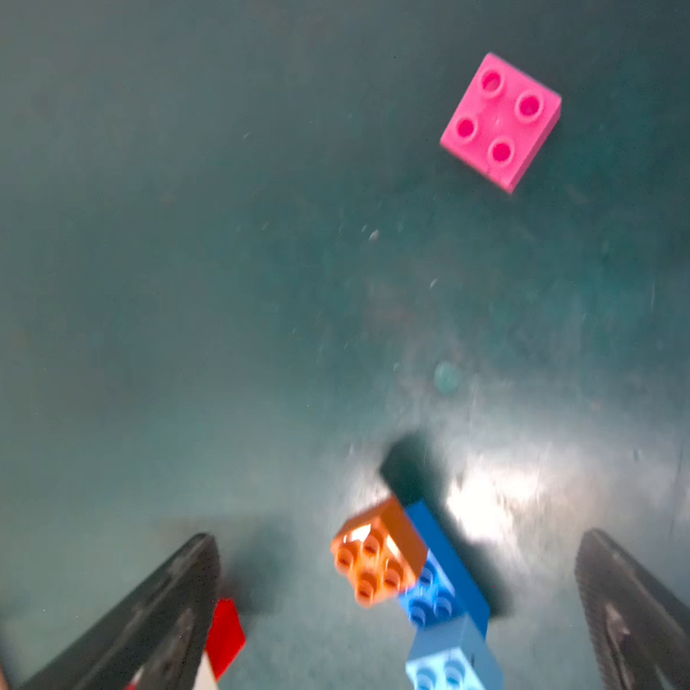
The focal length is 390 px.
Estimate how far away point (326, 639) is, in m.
0.251
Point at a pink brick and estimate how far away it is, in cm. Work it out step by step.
Location: (500, 120)
Edge pixels: (461, 99), (540, 148)
Size in the image = sqrt((540 - 461)^2 + (148 - 99)^2) = 93 px
Actual size ≈ 3.5 cm
Depth = focal length * actual size / size in the image = 390 * 3.5 / 93 = 14.7 cm
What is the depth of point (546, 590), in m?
0.192
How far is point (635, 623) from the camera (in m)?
0.072
